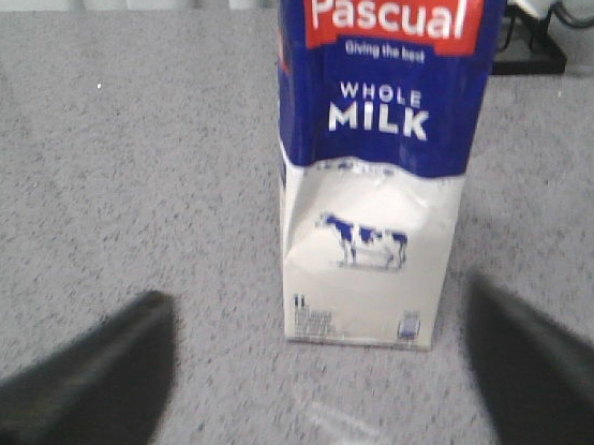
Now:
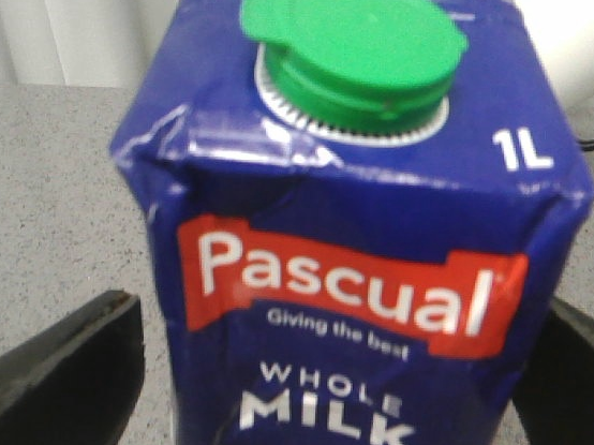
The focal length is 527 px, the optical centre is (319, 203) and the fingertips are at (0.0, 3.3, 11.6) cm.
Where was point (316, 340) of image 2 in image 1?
[373, 62]
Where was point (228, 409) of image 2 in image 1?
[322, 114]
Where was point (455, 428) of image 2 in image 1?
[452, 110]
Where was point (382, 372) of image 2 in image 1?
[409, 75]
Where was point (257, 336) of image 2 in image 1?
[340, 63]
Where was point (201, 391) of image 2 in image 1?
[308, 100]
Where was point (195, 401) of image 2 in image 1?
[304, 107]
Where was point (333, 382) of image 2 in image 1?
[382, 91]
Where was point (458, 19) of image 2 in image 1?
out of view
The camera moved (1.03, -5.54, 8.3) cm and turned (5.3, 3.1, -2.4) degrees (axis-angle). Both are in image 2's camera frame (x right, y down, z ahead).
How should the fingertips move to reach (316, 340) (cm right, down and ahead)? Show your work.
Match in image 1: (373, 62)
Lens distortion: small
With the camera's turn undone = (373, 62) rotated by (-5.3, -3.1, 2.4) degrees = (348, 115)
Disparity in y = 115 - 340 = -225 px
Pixels from centre = 115 - 203 = -88 px
Depth = (focal length × move down - pixels from centre × move ahead) / disparity = (527 × (-5.54) - (-88) × 8.3) / (-225) = (-2919.58 - (-730.4)) / (-225) = -2189.18 / (-225) = 9.7 cm
Right of the camera = (x - centre x) × depth / focal length = (316 - 319) × 9.7 / 527 = -0.1 cm
Down from the camera = (y - centre y) × depth / focal length = (340 - 203) × 9.7 / 527 = 2.5 cm
From the fingertips = (right, down, depth) - fingertips = (-0.1, 2.5, 9.7) - (0.0, 3.3, 11.6) = (-0.1, -0.8, -1.9) cm
Between the fingers? maybe
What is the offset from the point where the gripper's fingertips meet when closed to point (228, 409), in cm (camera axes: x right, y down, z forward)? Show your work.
Match in image 1: (322, 114)
Lens distortion: small
With the camera's turn undone = (322, 114) rotated by (-5.3, -3.1, 2.4) degrees = (296, 163)
Disparity in y = 163 - 409 = -246 px
Pixels from centre = 163 - 203 = -40 px
Depth = (focal length × move down - pixels from centre × move ahead) / disparity = (527 × (-5.54) - (-40) × 8.3) / (-246) = (-2919.58 - (-332)) / (-246) = -2587.58 / (-246) = 10.5 cm
Right of the camera = (x - centre x) × depth / focal length = (228 - 319) × 10.5 / 527 = -1.8 cm
Down from the camera = (y - centre y) × depth / focal length = (409 - 203) × 10.5 / 527 = 4.1 cm
From the fingertips = (right, down, depth) - fingertips = (-1.8, 4.1, 10.5) - (0.0, 3.3, 11.6) = (-1.8, 0.8, -1.1) cm
Between the fingers? yes
